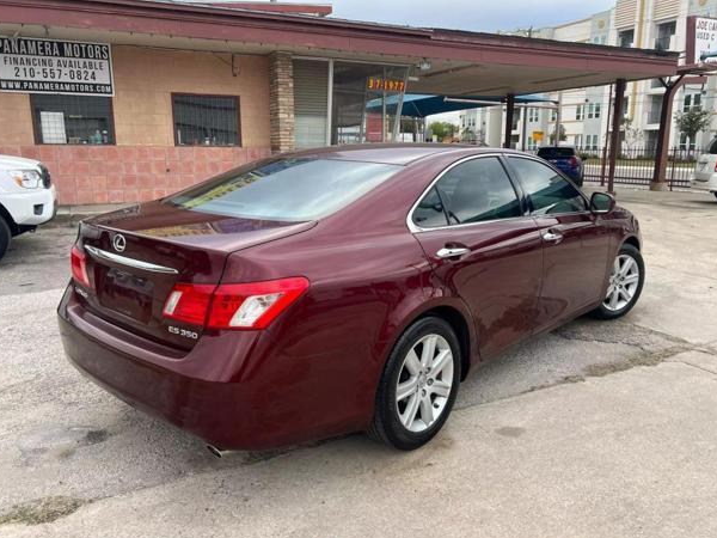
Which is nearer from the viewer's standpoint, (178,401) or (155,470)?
(178,401)

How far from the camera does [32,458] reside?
3.04 meters

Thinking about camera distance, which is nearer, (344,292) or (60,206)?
(344,292)

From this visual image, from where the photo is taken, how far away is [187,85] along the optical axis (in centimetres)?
1189

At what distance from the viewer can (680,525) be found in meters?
2.59

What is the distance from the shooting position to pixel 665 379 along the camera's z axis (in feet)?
13.6

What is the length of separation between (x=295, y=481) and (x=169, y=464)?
25.8 inches

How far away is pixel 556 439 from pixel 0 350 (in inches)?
154

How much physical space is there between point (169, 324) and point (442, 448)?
5.23ft

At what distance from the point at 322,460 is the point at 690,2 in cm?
6978

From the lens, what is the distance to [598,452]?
3.18m

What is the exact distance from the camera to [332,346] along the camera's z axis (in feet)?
8.39

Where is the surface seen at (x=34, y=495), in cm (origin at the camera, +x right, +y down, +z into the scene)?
(-148, 103, 273)

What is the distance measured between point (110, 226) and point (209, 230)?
1.97 feet

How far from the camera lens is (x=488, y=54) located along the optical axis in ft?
42.5

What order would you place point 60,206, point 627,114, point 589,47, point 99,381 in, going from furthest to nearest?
point 627,114 > point 589,47 > point 60,206 > point 99,381

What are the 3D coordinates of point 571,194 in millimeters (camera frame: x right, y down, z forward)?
(1630, -571, 4522)

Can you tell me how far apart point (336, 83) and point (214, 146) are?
3.02 metres

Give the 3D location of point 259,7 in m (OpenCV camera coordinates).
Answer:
(-2.71, -7.18, 16.38)

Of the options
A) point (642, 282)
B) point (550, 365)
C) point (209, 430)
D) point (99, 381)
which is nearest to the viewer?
point (209, 430)

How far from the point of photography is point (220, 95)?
1216cm

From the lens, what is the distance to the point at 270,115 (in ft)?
41.5

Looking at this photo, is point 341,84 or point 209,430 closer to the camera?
point 209,430
